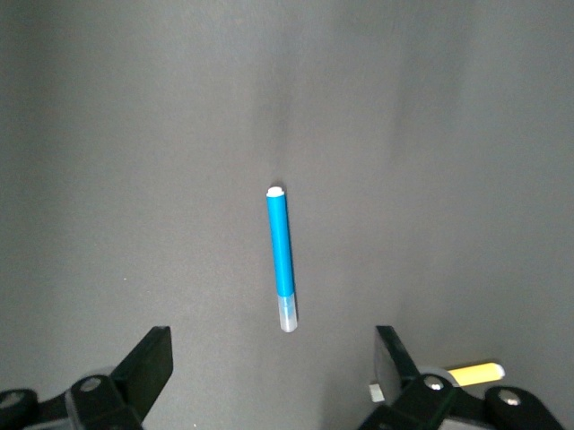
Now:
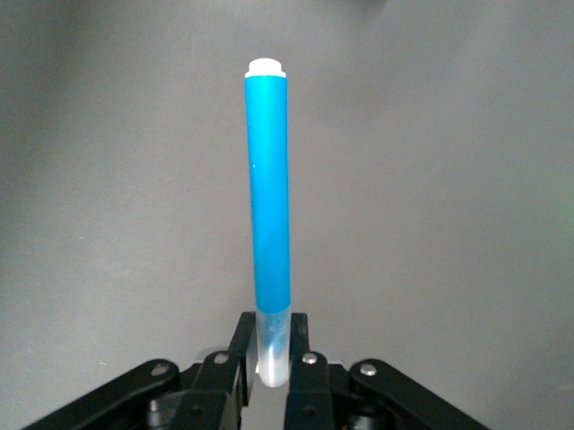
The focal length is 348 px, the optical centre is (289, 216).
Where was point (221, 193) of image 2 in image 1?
[276, 173]
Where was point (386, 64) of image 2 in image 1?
out of view
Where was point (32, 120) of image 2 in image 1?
[30, 151]
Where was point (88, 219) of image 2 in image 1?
[126, 254]
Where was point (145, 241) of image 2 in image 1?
[200, 263]
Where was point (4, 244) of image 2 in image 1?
[45, 308]
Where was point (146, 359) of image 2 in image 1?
[244, 410]
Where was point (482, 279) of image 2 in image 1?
out of view
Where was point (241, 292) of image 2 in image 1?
[338, 298]
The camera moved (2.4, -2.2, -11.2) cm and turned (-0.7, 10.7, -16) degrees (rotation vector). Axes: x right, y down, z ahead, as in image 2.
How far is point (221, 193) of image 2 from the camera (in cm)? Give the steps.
Match in image 1: (276, 173)
Lens distortion: small
Corrected for the turn = (276, 173) rotated by (0.7, -10.7, 16) degrees = (224, 157)
Disparity in y = 157 - 193 = -36 px
Pixels from centre = 157 - 216 = -59 px
Depth = (focal length * move down - pixels from centre * move ahead) / disparity = (348 * (-2.2) - (-59) * (-11.2)) / (-36) = (-765.6 - 660.8) / (-36) = -1426.4 / (-36) = 39.6 cm
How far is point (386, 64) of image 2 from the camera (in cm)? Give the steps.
Match in image 1: out of view, so can't triangulate
Depth by eye: about 40.0 cm
